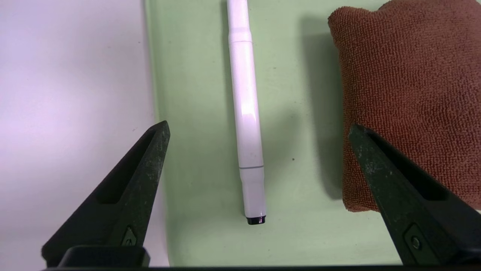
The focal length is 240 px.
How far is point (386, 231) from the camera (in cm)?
16.7
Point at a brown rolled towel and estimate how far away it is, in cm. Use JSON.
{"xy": [406, 94], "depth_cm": 12.0}
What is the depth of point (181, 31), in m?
0.165
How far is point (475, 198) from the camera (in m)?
0.119
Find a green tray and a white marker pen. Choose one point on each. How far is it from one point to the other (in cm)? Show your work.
Green tray: pixel (195, 188), depth ≈ 16.4 cm
White marker pen: pixel (245, 113), depth ≈ 15.2 cm
Gap across the image ≈ 6.0 cm
Depth gap = 16.4 − 15.2 = 1.2 cm
Straight-line distance = √(gap across the image² + depth gap²) = √(6.0² + 1.2²) = 6.1 cm
